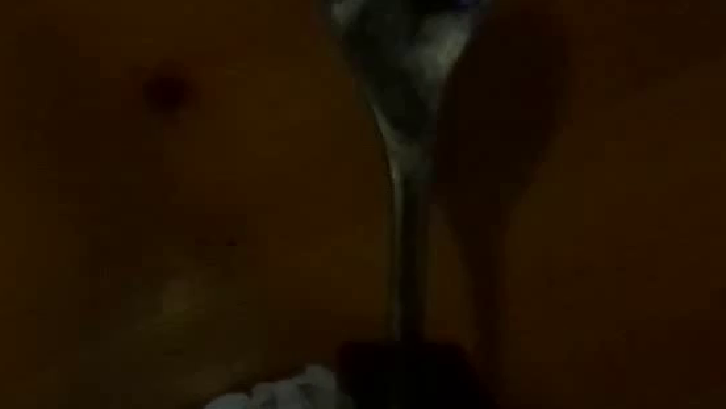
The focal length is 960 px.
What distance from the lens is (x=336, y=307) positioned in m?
0.26

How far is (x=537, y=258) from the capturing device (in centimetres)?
26.8

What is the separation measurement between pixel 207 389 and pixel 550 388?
0.11 metres

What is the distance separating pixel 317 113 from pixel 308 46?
0.65 inches

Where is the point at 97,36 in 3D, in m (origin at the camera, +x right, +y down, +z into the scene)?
(-0.056, -0.036, 0.203)

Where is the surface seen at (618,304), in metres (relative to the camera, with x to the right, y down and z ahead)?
(0.072, 0.029, 0.285)

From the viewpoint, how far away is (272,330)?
25.3cm

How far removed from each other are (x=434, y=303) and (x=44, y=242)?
0.11 metres

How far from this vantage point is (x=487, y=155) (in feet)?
0.81

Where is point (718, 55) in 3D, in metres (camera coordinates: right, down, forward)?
(0.084, -0.035, 0.250)

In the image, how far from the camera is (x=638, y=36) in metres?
0.24

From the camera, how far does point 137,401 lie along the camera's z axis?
252 mm

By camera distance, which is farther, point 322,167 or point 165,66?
point 322,167

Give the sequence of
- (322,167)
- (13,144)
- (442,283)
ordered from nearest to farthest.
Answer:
(13,144), (322,167), (442,283)

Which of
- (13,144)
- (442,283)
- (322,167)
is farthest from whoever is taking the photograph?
(442,283)

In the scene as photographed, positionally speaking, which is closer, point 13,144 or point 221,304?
point 13,144

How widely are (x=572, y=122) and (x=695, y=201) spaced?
4.8cm

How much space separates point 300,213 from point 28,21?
79mm

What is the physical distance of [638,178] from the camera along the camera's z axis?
10.36 inches

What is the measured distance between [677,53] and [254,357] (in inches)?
5.07

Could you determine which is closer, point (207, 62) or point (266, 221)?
point (207, 62)

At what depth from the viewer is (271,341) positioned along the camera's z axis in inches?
10.04

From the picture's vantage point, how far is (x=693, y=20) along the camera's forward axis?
0.24 meters
